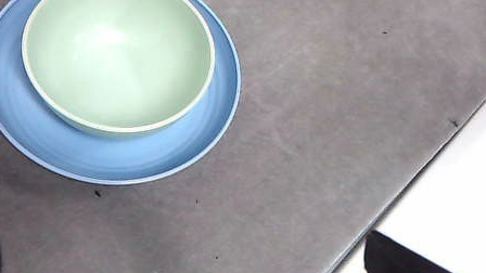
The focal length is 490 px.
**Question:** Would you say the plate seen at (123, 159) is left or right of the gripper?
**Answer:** left

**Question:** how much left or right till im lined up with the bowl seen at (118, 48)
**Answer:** left 0.057 meters

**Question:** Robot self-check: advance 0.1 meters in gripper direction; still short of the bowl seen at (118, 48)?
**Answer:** yes

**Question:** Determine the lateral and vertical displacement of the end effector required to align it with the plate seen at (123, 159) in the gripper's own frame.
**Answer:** left 0.047 meters, down 0.079 meters

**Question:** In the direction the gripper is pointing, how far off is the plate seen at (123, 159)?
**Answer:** roughly 0.232 meters

